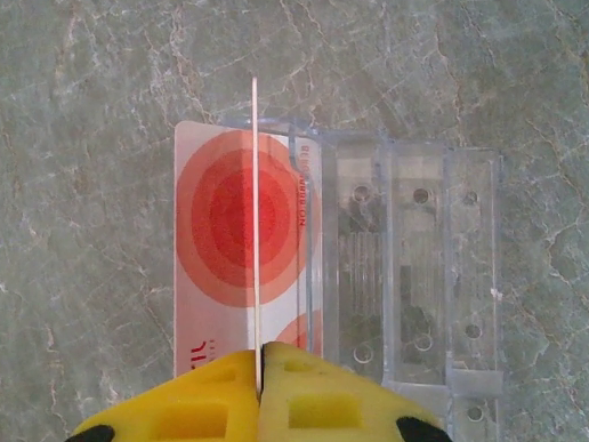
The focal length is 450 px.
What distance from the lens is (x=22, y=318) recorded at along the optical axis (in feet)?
0.818

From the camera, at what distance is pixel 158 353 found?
9.32 inches

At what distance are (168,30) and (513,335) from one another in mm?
230

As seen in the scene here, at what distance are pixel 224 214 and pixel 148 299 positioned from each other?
0.425ft

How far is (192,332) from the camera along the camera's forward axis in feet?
0.403

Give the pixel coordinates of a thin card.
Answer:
(257, 214)

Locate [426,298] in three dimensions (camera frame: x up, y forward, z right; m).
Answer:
(-0.036, 0.215, 0.061)

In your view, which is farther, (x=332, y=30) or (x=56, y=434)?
(x=56, y=434)

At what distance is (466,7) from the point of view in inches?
8.44

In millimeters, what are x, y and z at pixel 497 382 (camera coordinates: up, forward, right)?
(-73, 212, 91)

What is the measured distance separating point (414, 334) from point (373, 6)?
0.524 ft

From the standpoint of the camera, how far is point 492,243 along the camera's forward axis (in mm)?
212

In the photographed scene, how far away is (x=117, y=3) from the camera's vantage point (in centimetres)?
24.1

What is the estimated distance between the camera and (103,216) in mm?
242

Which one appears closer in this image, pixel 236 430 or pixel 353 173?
pixel 236 430

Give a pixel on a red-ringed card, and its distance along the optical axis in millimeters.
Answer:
(217, 226), 129 millimeters

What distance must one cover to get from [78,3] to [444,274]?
9.75 inches

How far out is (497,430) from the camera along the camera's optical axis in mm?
212

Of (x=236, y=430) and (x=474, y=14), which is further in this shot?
(x=474, y=14)
